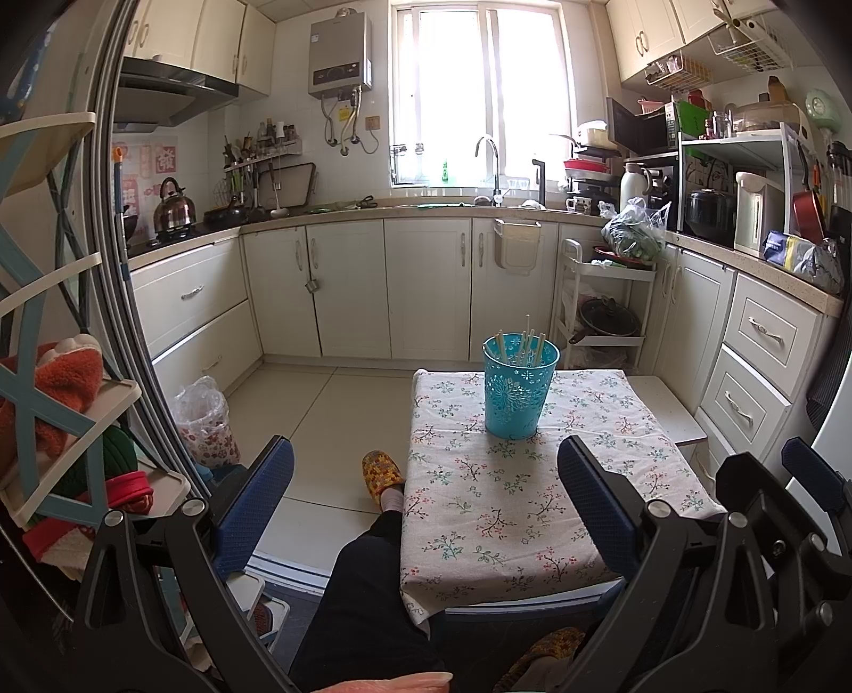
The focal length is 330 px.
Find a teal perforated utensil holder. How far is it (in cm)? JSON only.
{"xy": [519, 386], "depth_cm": 49.8}
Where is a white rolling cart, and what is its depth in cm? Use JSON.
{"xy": [619, 340], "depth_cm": 112.7}
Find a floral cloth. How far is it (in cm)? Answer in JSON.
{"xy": [522, 506], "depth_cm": 41.9}
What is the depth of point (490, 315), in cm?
142.1
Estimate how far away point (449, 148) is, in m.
1.635
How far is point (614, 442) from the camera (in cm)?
51.8
